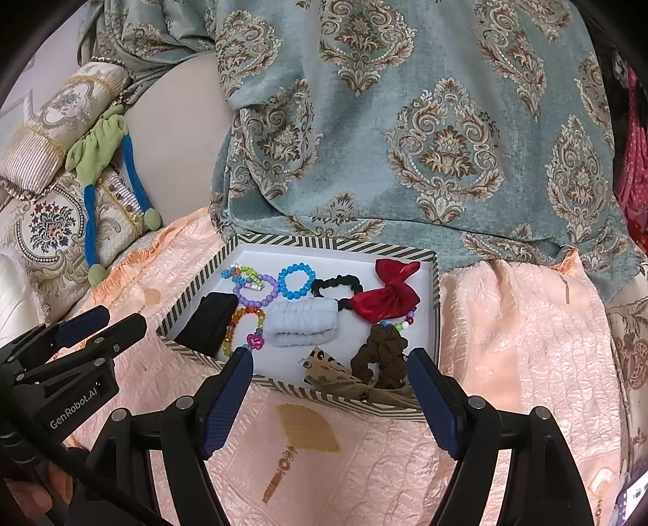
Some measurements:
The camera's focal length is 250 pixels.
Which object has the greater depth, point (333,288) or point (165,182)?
Point (165,182)
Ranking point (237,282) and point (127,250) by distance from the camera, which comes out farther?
Point (127,250)
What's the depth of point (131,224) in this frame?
23.8 inches
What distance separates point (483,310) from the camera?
11.0 inches
